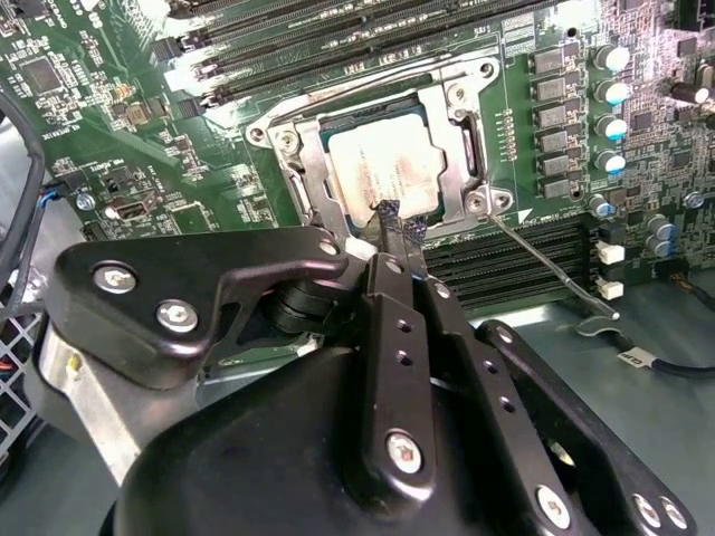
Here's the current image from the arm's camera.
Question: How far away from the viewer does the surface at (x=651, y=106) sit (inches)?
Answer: 6.8 in or so.

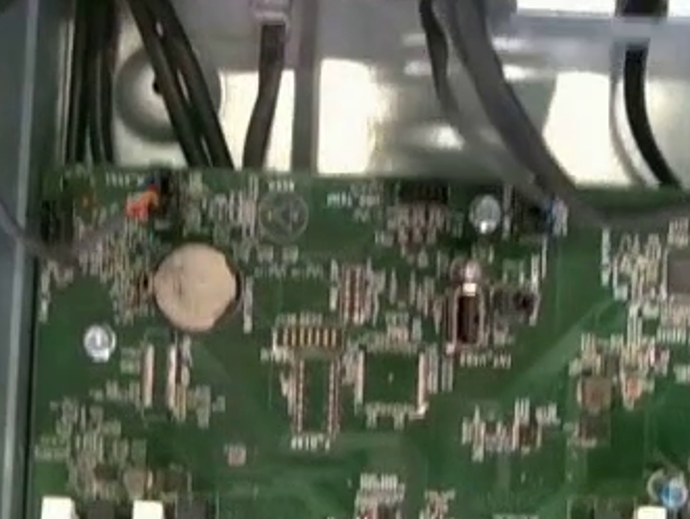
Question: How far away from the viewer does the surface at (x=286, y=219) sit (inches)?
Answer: 8.2 in or so.

